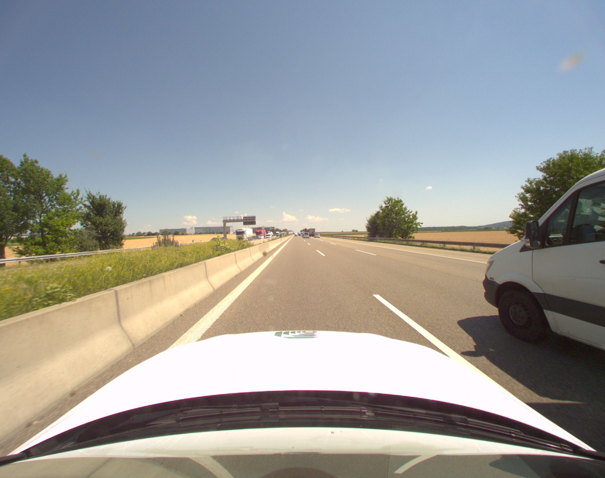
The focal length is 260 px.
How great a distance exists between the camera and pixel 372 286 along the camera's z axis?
25.0 ft

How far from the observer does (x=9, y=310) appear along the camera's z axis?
247 centimetres

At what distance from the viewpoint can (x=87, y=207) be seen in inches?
1283

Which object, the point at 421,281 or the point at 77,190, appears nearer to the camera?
the point at 421,281

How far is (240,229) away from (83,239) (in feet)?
152

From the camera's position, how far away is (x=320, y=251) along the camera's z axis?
22000 mm

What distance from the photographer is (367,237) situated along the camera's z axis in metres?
50.4

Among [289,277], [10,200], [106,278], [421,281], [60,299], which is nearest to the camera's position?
[60,299]

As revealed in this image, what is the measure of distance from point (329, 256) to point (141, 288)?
14.3 metres

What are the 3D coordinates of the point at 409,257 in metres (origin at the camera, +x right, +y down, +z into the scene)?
(6.50, 1.11, 16.04)

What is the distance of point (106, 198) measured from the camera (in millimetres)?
33371

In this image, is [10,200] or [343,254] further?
[10,200]

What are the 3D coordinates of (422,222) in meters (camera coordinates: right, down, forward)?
(20.93, -2.89, 46.19)

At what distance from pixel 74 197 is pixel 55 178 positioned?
3.06 m

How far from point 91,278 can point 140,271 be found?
3.00 feet

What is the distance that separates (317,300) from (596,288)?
421 centimetres

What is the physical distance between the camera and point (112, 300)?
336 cm

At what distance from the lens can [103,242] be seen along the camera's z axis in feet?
107

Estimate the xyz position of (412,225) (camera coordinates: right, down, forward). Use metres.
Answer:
(18.28, -2.25, 43.79)

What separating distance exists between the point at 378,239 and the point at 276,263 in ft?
112

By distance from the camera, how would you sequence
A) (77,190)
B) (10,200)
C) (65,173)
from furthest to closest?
(77,190)
(65,173)
(10,200)

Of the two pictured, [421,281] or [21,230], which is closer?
[421,281]

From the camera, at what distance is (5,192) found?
2097cm
